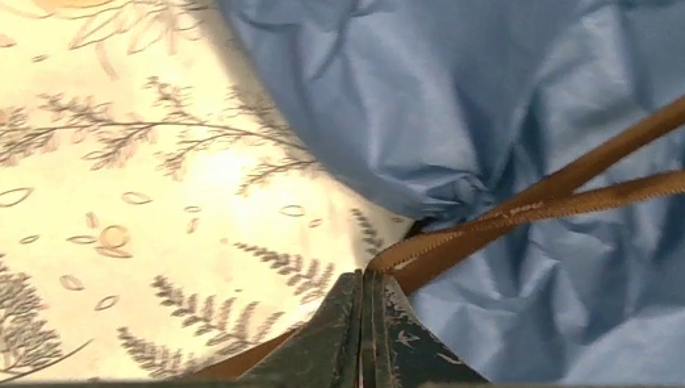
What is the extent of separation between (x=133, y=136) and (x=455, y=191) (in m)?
0.11

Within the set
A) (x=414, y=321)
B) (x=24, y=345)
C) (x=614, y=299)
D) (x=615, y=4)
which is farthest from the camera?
(x=24, y=345)

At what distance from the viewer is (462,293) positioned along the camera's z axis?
0.17 metres

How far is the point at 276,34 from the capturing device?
0.519 feet

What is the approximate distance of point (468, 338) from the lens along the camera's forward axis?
6.61 inches

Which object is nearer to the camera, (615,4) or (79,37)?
(615,4)

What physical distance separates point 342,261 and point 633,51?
4.54 inches

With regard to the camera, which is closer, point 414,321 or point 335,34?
point 414,321

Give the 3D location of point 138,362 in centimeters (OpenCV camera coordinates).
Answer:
(-6.7, 5.5, 18.7)

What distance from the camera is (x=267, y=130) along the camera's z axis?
20.0 centimetres

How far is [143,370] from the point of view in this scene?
18.8cm

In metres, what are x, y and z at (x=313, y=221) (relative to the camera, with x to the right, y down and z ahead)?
(-0.010, 0.010, 0.203)

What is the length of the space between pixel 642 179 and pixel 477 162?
0.05 metres

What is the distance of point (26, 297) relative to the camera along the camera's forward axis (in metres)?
0.18

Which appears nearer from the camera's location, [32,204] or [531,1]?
[531,1]

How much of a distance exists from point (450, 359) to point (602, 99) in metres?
0.10

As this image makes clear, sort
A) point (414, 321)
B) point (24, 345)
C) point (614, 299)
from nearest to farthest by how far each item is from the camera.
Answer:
point (414, 321) < point (614, 299) < point (24, 345)

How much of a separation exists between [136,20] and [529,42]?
12.6 cm

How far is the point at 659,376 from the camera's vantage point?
0.15m

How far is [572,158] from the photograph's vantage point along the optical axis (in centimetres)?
16.2

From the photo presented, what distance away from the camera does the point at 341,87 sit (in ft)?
0.51

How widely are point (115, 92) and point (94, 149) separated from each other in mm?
20

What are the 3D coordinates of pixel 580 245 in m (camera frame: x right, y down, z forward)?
(0.071, 0.015, 0.163)
